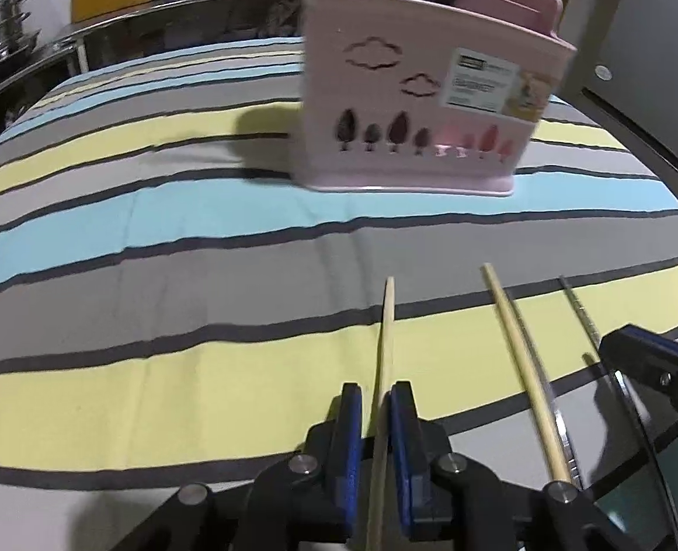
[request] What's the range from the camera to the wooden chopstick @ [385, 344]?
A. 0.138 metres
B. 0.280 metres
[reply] A. 0.138 metres
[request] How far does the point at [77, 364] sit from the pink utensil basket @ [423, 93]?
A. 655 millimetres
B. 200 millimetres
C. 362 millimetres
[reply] B. 200 millimetres
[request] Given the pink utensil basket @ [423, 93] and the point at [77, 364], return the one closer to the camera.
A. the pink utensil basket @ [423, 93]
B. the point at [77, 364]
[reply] B. the point at [77, 364]
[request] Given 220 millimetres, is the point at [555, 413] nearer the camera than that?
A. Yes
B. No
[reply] A. Yes
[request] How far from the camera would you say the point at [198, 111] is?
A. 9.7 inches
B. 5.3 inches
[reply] A. 9.7 inches
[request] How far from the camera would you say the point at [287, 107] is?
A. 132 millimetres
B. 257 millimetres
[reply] B. 257 millimetres
